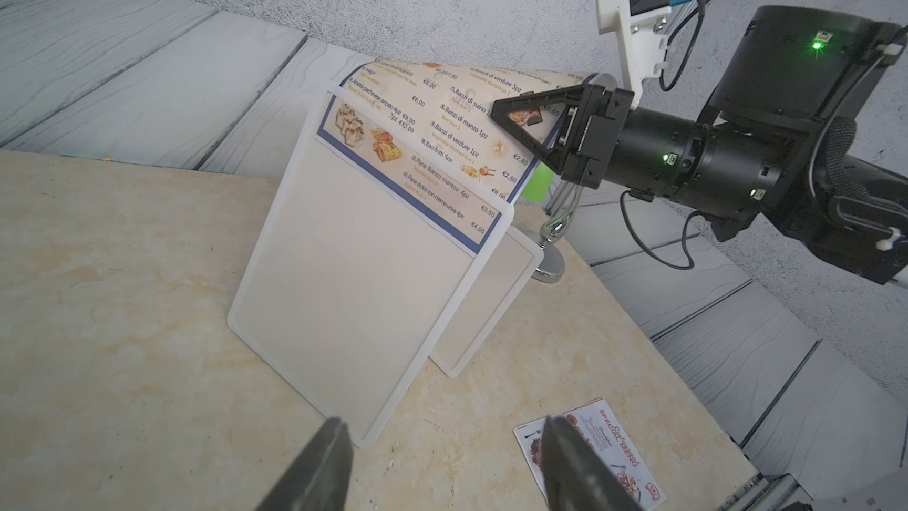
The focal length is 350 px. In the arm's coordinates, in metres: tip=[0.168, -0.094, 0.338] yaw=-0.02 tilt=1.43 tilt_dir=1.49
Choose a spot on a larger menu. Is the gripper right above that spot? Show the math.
Larger menu: at (438, 134)
Spot straight below the gripper: below the image
Gap right in the image: about 0.011 m
Gap up in the image: about 0.248 m
Image right, in the arm's axes = (cos(yaw), sin(yaw)) = (cos(-0.02), sin(-0.02)) = (1.000, -0.020)
Image up, in the arm's axes = (-sin(yaw), cos(yaw)) = (0.020, 1.000)
Move = gap right * image right + gap up * image up = 0.011 * (1.000, -0.020) + 0.248 * (0.020, 1.000) = (0.016, 0.248) m
Goal = tip + move = (0.168, -0.094) + (0.016, 0.248) = (0.184, 0.154) m
Distance to move = sqrt(0.016^2 + 0.248^2) = 0.249 m
Lined up (within 0.02 m)? 0.249 >= 0.02, so no
